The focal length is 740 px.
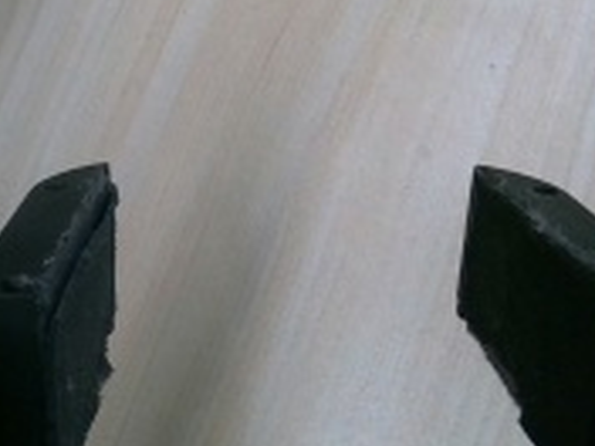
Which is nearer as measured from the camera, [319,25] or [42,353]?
[42,353]

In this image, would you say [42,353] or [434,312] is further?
[434,312]

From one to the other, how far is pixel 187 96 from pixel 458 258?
0.076 metres

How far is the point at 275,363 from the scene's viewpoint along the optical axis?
171 millimetres

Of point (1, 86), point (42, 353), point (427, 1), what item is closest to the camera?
point (42, 353)

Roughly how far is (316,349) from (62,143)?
0.076 meters

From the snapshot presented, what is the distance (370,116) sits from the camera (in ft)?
0.596

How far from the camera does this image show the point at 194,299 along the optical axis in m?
0.169

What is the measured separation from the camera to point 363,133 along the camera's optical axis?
18.1 centimetres

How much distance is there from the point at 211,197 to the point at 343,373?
0.051 m

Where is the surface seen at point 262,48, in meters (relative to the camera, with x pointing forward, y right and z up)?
(0.178, -0.009, 0.043)

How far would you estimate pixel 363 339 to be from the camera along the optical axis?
0.576ft

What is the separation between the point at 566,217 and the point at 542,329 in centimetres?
1.3

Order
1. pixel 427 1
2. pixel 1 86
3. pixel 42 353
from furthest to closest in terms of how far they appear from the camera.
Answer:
pixel 427 1, pixel 1 86, pixel 42 353

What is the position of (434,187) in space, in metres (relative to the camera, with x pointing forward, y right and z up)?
(0.183, 0.033, 0.009)

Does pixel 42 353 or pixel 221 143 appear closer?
pixel 42 353

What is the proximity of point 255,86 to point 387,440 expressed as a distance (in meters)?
0.089

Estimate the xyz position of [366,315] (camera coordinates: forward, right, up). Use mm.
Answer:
(176, 16, -21)

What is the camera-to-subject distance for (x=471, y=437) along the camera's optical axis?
0.584ft

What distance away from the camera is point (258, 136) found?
176 millimetres

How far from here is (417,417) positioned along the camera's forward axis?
0.578ft

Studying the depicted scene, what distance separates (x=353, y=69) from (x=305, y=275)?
0.052 m

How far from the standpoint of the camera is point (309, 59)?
0.592 ft
